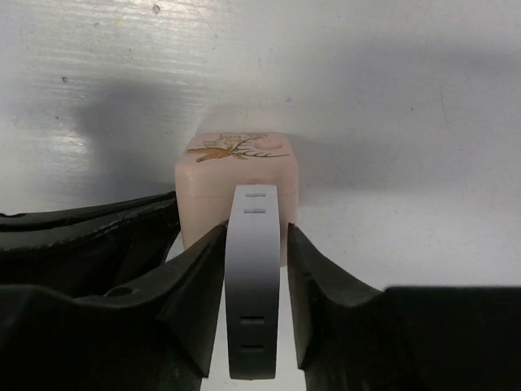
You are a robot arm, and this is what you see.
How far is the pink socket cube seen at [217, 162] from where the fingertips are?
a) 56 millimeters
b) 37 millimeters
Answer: b)
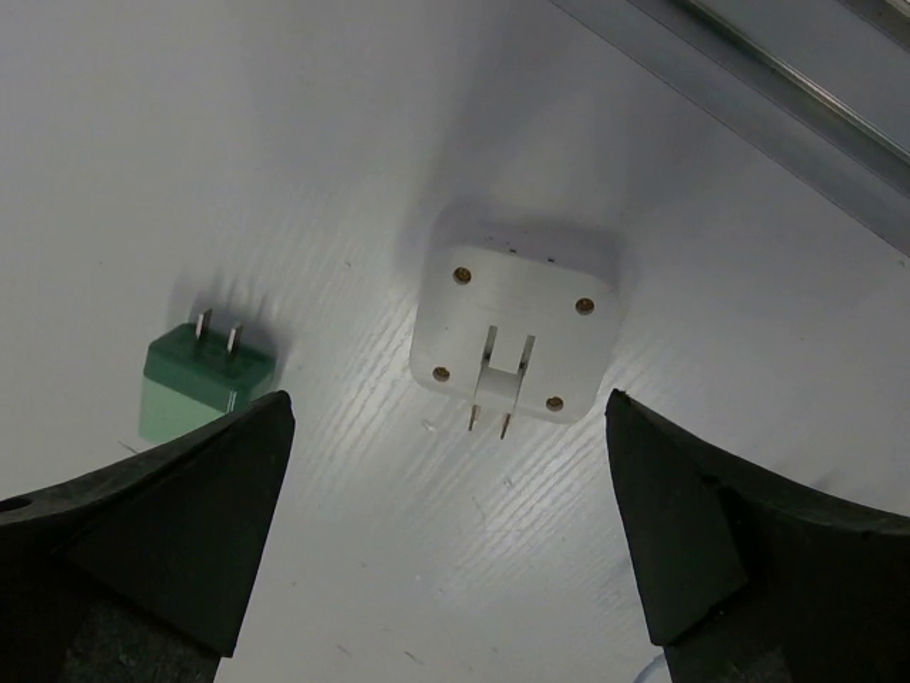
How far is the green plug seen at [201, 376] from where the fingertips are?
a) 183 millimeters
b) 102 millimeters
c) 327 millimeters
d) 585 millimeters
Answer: b)
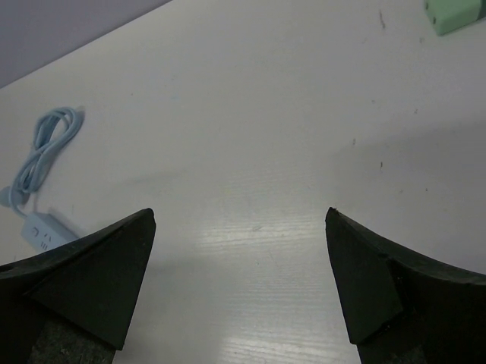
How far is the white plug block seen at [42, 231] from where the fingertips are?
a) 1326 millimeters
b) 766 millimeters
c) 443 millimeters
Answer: c)
